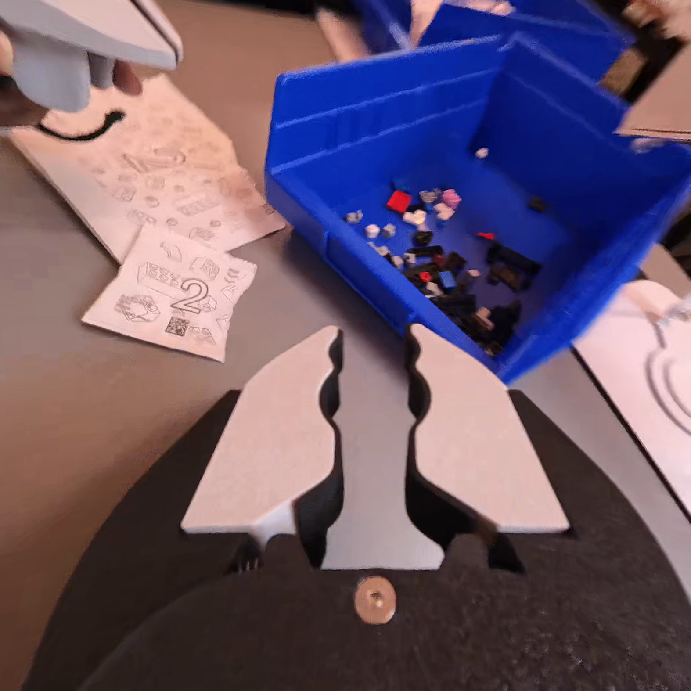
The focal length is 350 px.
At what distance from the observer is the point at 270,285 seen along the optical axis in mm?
259

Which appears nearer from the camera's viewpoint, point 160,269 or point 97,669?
point 97,669

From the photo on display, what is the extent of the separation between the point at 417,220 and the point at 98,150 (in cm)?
25.2

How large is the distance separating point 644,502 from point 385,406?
189 mm

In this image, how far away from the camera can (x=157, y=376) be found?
212mm

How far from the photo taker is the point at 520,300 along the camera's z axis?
11.55 inches

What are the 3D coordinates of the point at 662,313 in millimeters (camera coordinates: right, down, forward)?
(306, -30, 315)

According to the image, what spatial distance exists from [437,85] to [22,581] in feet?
1.332

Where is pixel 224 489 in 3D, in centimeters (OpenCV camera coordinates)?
(-2.3, 2.8, 7.1)

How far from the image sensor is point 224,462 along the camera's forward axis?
77mm

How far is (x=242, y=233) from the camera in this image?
0.277 m

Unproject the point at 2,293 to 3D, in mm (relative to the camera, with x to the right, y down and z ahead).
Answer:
(-195, -29, 223)

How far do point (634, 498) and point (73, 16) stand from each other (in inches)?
14.91

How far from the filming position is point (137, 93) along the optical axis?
0.638ft

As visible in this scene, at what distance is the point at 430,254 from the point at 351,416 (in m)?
0.161

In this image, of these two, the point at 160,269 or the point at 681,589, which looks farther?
the point at 160,269

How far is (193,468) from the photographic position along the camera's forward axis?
0.076 meters

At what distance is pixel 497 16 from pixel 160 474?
0.495 m

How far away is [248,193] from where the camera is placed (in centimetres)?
30.0

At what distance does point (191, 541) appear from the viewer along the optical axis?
0.063 meters
